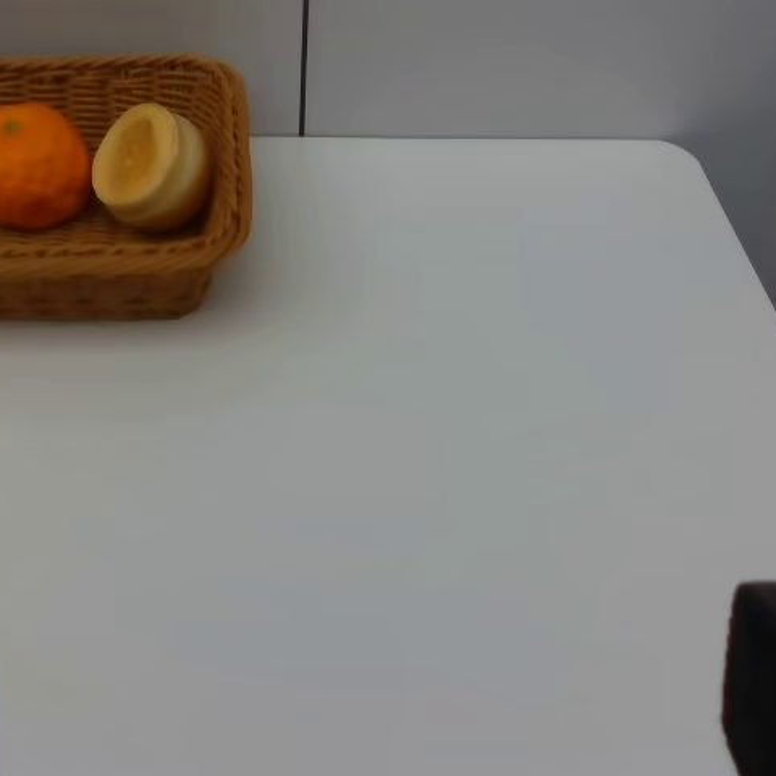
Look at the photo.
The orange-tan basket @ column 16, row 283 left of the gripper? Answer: yes
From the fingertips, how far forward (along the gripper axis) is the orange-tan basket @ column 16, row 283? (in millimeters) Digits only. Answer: 395
